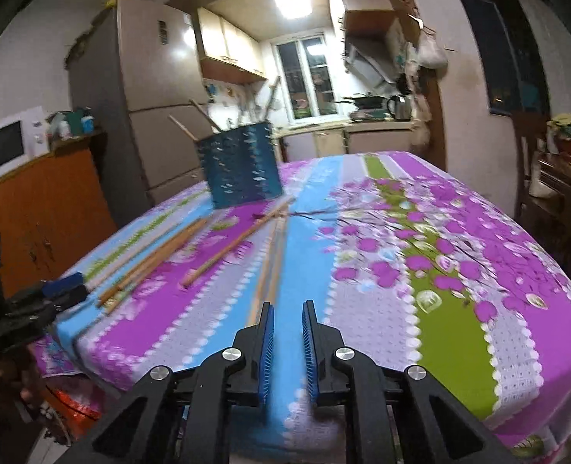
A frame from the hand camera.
> Tell me the distance between the holder at [241, 168] and the spot at [151, 316]. Round it.
~29 cm
> Does the camera see the holder at [241, 168] from a shorter distance than the spot at [455, 309]? Answer yes or no.
no
> What is the distance between the spot at [260, 57] and the spot at [310, 63], measured point to point? Round it.
~75 cm
> Give me the depth of the spot at [260, 57]. Round it.
~270 cm
> quick check: the spot at [375, 100] or the spot at [151, 316] closer to cam?
the spot at [151, 316]
